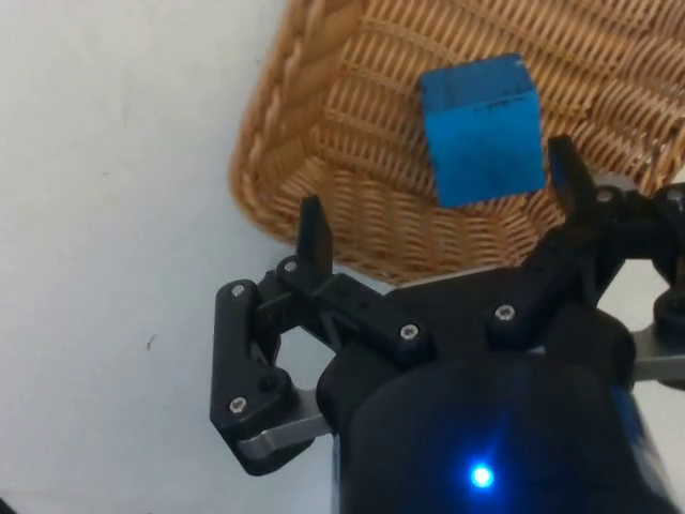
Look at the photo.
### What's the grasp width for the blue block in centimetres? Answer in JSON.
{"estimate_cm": 4.9}

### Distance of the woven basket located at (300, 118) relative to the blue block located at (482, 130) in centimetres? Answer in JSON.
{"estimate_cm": 9.3}

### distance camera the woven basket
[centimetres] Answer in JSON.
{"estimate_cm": 32.7}

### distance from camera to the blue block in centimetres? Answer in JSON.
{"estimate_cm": 28.9}

